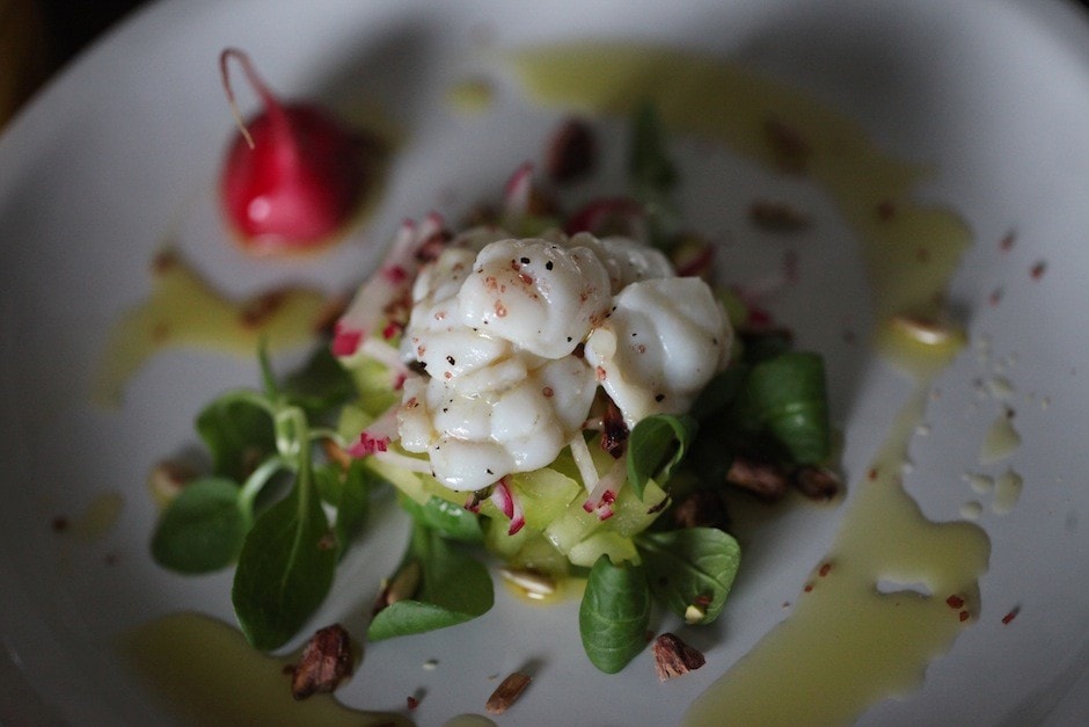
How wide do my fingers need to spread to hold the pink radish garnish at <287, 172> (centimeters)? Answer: 3.0 centimeters
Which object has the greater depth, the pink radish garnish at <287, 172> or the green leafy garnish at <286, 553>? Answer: the pink radish garnish
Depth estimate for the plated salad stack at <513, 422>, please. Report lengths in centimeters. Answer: 25.2 centimeters
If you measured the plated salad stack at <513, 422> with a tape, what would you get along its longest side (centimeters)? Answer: 11.2 centimeters
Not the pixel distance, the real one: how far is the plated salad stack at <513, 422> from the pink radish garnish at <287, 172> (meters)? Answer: 0.097 meters
